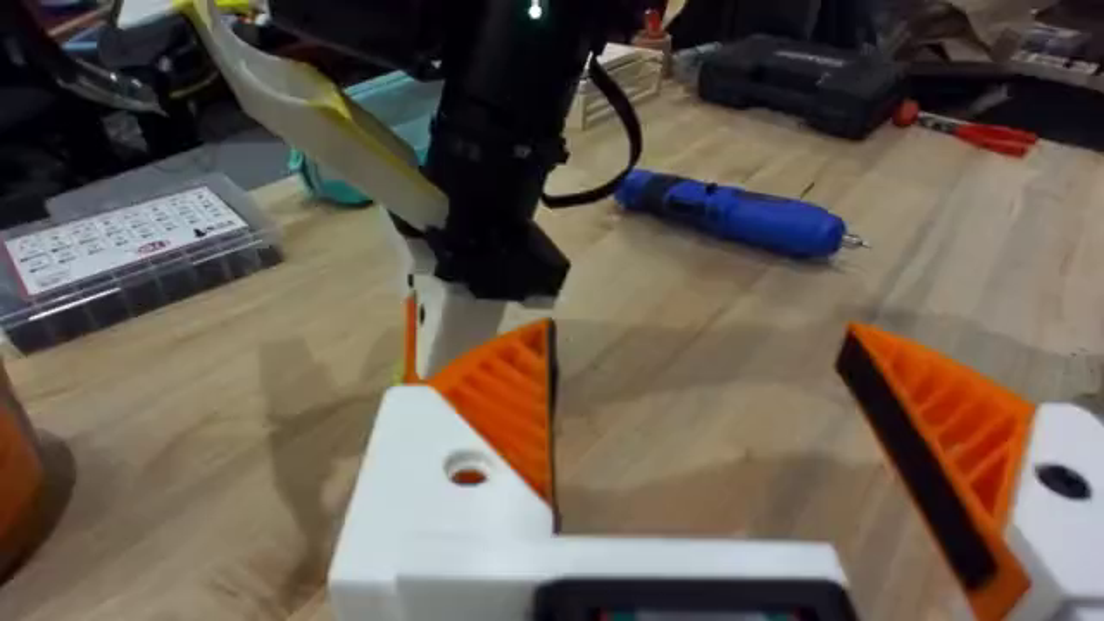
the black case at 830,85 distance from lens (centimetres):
75.6
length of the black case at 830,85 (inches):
9.8
